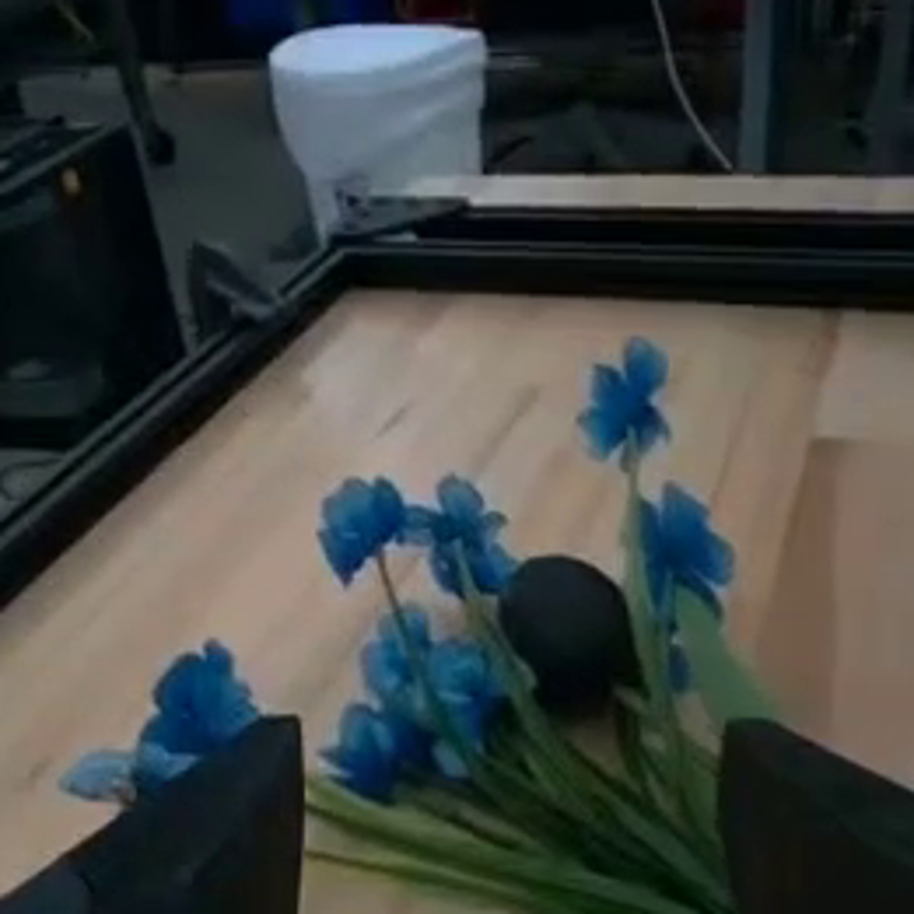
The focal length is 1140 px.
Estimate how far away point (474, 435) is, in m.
0.454
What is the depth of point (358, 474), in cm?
44.2
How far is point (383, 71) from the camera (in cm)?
206.4
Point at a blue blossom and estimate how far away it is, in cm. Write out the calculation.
Position in the image: (365, 516)
Opposite edges: (325, 551), (393, 491)
Apparent size = √((393 − 325)² + (551 − 491)²) = 91 px
Physical size ≈ 2.4 cm
Depth = focal length × physical size / apparent size = 1140 × 2.4 / 91 = 30.1 cm
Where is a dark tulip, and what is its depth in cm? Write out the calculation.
Position in the image: (569, 635)
Opposite edges: (536, 559), (608, 703)
Apparent size = √((608 − 536)² + (703 − 559)²) = 161 px
Physical size ≈ 4.4 cm
Depth = focal length × physical size / apparent size = 1140 × 4.4 / 161 = 31.2 cm
